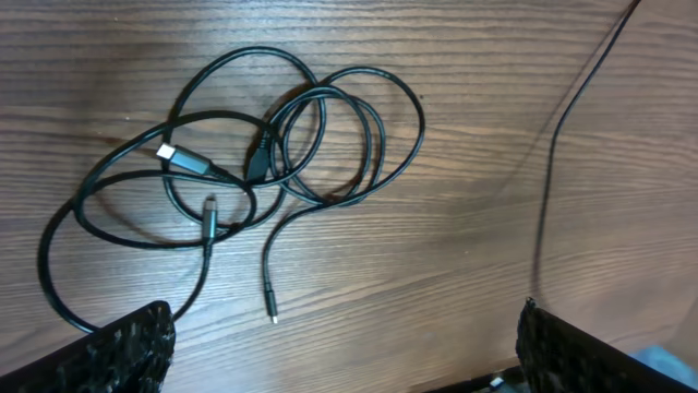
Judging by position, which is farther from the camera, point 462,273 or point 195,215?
point 462,273

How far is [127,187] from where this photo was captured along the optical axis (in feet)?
0.81

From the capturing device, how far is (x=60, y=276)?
0.26m

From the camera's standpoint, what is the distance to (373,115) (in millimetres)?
278

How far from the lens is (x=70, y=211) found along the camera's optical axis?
240 mm

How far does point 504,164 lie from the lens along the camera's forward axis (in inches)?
14.43

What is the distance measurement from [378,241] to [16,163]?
277mm

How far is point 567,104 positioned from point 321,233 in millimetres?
286

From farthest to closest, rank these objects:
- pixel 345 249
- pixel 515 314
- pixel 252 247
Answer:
pixel 515 314
pixel 345 249
pixel 252 247

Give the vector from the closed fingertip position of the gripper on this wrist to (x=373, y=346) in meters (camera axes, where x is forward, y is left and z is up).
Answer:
(0.313, -0.028, -0.139)

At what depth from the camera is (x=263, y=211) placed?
0.956 ft

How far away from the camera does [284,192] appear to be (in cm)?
28.9

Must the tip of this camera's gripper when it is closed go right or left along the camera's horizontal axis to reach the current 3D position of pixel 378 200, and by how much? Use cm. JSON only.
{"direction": "right", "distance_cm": 2.7}

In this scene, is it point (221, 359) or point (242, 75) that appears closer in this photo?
point (242, 75)

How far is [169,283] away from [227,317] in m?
0.06

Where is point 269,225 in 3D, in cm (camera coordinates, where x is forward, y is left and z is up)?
(29.9, 6.8, -2.4)

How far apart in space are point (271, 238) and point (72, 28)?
0.624 feet

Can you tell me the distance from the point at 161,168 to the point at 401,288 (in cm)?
26.3

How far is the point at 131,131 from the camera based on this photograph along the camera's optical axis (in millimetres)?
234

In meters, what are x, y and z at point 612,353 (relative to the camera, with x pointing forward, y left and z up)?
(0.067, -0.050, -0.030)

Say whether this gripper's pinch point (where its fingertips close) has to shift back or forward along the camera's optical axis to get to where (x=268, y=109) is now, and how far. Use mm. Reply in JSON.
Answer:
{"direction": "forward", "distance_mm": 165}

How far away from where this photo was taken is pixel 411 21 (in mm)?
272

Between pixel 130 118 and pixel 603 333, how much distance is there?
0.76 metres

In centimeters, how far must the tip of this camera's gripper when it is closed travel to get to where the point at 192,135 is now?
20.4

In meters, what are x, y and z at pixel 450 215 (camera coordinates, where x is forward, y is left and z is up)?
(0.369, -0.105, -0.019)

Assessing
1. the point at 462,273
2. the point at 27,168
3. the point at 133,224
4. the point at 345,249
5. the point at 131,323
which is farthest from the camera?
the point at 462,273

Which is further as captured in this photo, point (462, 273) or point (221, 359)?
point (462, 273)
